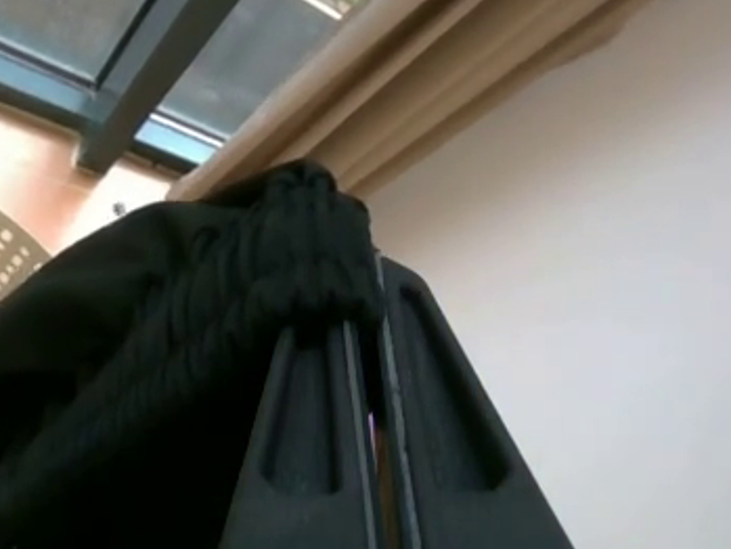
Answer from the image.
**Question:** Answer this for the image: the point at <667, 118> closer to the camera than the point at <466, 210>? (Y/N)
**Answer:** Y

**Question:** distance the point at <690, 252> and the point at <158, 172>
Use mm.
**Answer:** 1009

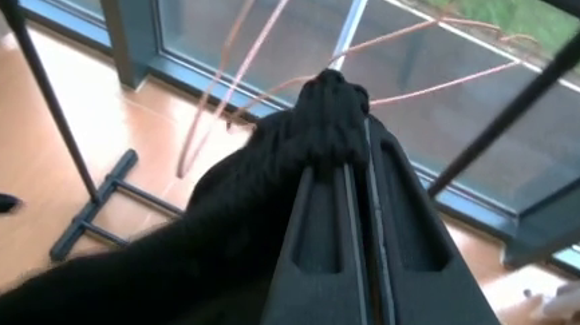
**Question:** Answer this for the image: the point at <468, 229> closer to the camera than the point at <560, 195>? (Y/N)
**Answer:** N

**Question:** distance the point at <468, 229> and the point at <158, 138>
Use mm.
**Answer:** 1057

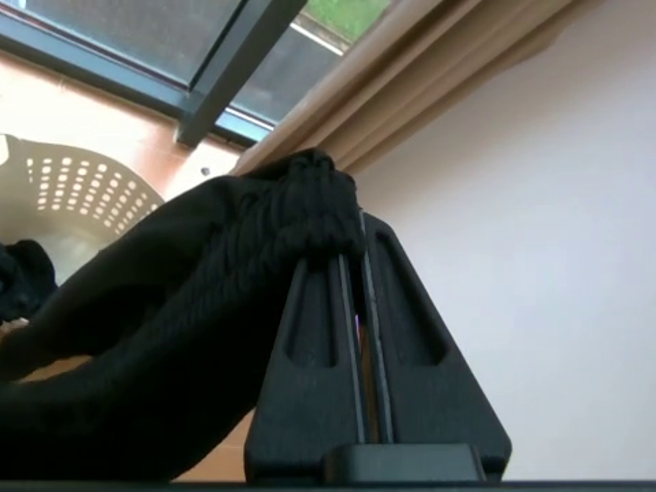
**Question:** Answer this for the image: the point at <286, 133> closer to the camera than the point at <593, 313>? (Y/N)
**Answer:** N

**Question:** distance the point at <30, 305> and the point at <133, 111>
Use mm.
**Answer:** 649

